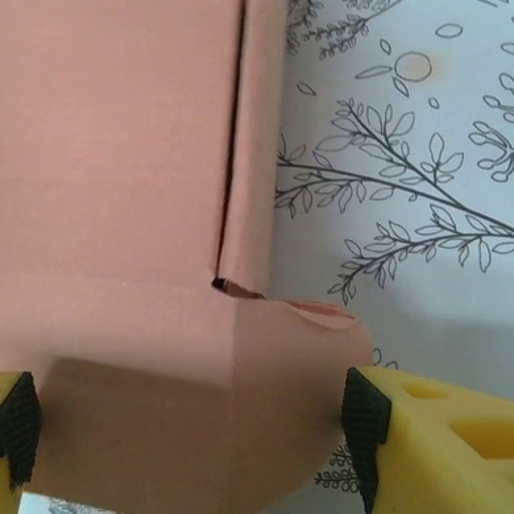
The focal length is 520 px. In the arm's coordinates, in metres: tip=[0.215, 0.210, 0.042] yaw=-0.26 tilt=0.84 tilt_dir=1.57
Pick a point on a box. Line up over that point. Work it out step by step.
Box: pixel (21, 75)
Going straight down, the gripper lands at: (192, 393)
Error right in the picture ~ -0.034 m
Error up in the picture ~ 0.066 m
Picture right, in the arm's axes = (cos(yaw), sin(yaw)) = (cos(-0.26), sin(-0.26)) = (0.966, -0.257)
Picture up, in the arm's axes = (-sin(yaw), cos(yaw)) = (0.257, 0.966)
Move = error right * picture right + error up * picture up = -0.034 * (0.966, -0.257) + 0.066 * (0.257, 0.966) = (-0.016, 0.072) m
New position = tip + move = (0.215, 0.210) + (-0.016, 0.072) = (0.199, 0.282) m
Distance to move = sqrt((-0.016)**2 + 0.072**2) = 0.074 m
Already lined up (within 0.02 m)? 0.074 >= 0.02, so no
